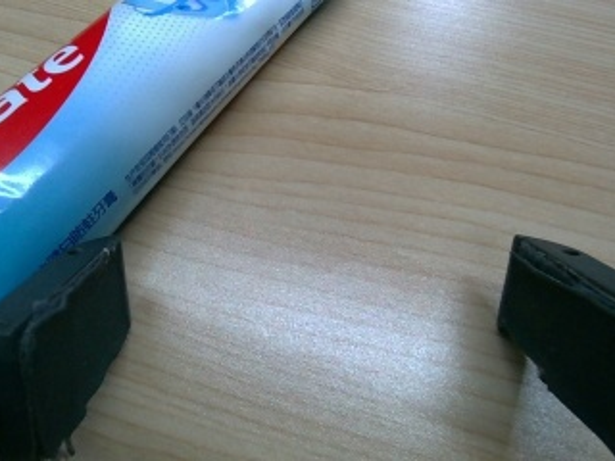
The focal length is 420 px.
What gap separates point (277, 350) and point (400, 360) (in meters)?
0.029

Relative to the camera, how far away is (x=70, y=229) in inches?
3.30

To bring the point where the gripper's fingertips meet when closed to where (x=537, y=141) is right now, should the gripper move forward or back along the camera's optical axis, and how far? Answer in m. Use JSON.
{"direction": "forward", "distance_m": 0.020}

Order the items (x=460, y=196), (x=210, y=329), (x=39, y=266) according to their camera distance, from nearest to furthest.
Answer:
(x=39, y=266)
(x=210, y=329)
(x=460, y=196)

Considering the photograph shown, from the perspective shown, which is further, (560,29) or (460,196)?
(560,29)

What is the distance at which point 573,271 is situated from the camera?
2.98 inches

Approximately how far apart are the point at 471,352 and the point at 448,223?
3.5cm

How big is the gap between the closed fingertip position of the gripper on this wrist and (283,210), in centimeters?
1.4

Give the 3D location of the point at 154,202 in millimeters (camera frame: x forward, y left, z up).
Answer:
(114, 43, 8)

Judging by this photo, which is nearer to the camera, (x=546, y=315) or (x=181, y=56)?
(x=546, y=315)

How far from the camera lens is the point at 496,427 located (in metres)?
0.097

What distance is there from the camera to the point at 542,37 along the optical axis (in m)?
0.153

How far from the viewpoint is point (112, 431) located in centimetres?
8.9

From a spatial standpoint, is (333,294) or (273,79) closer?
(333,294)

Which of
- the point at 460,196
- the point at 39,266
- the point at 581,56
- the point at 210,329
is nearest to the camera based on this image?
the point at 39,266

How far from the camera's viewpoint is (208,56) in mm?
110

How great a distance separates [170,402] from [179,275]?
0.030 metres

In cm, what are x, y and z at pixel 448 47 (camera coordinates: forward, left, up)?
(14.9, -4.9, 6.4)

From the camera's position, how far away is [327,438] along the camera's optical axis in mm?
92

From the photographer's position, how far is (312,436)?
0.303ft

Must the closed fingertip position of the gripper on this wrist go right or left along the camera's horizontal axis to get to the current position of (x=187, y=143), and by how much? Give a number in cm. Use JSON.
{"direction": "left", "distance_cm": 3.3}

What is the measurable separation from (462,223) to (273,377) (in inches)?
2.58

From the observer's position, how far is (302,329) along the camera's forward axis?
0.102 meters

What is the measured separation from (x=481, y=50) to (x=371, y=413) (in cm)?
12.5

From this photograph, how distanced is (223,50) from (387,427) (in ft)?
0.340

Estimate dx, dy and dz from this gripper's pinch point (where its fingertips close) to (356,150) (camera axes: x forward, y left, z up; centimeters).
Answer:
(1.4, -1.4, 3.0)

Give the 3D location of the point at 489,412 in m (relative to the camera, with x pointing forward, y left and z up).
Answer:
(0.098, -0.041, -0.041)
